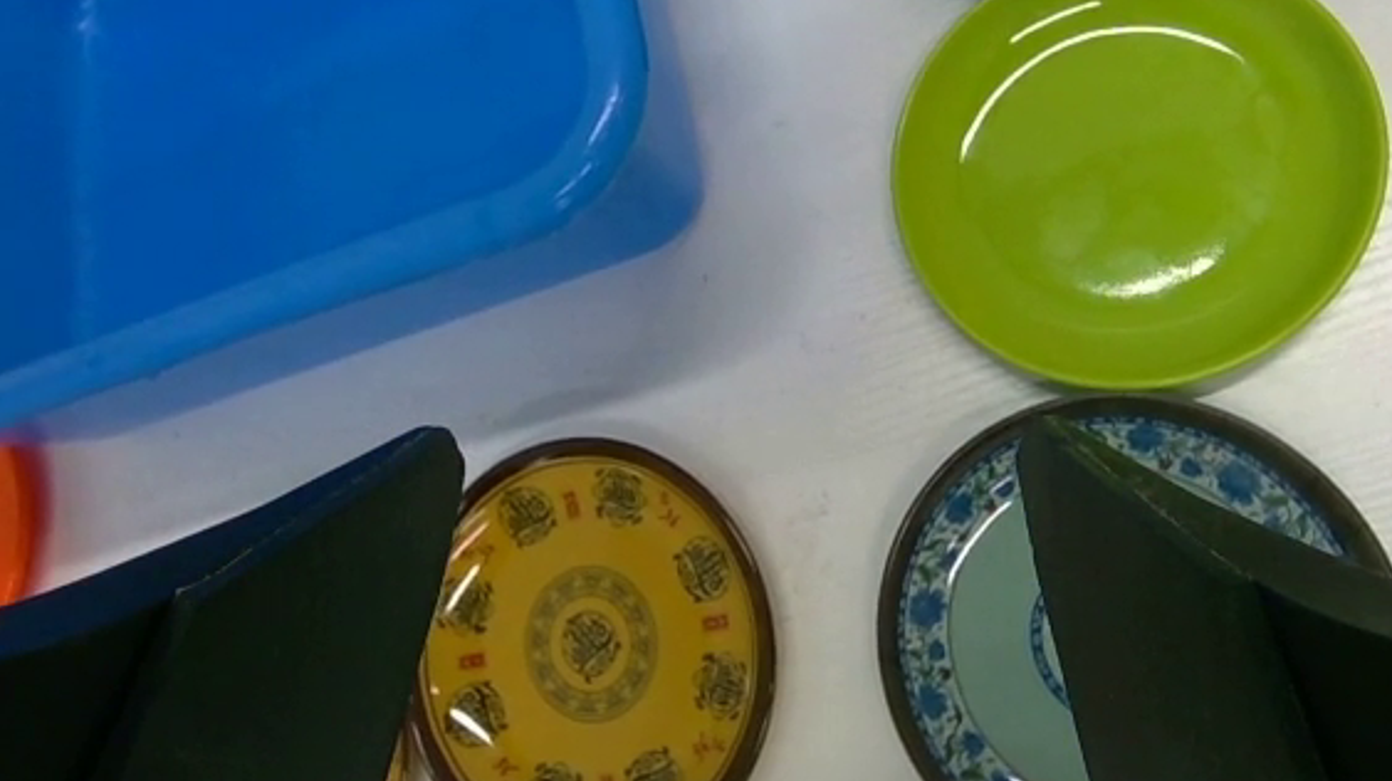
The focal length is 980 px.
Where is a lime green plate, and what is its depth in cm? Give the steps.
Pixel: (1143, 147)
Edges: (893, 165), (1385, 165)
Size in pixels = 1385 − 893 = 492 px
Actual size ≈ 14.9 cm
Depth = focal length × actual size / size in pixels = 980 × 14.9 / 492 = 29.7 cm
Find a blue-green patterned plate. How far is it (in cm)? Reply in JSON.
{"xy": [972, 678], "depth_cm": 30.9}
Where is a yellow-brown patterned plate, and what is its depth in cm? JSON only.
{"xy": [594, 705], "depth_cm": 35.1}
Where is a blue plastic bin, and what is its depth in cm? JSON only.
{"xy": [312, 43], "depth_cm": 46.1}
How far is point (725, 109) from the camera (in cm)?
38.3
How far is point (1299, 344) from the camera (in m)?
0.300
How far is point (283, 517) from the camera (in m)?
0.104
